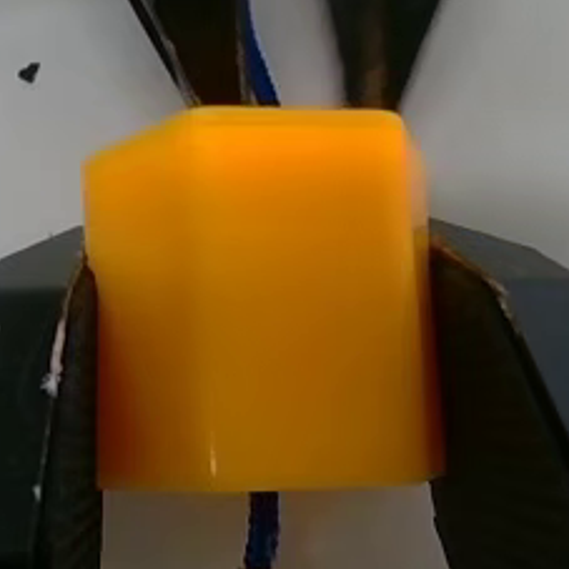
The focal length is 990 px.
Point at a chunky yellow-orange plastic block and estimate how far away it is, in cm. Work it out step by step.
Pixel: (251, 229)
Endpoints: (251, 109), (267, 487)
Size in pixels = sqrt((267 - 251)**2 + (487 - 109)**2) = 378 px
Physical size ~ 2.9 cm
Distance = focal length * physical size / size in pixels = 990 * 2.9 / 378 = 7.6 cm
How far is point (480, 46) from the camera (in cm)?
10.6
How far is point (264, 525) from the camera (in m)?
0.093
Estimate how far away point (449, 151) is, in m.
0.103
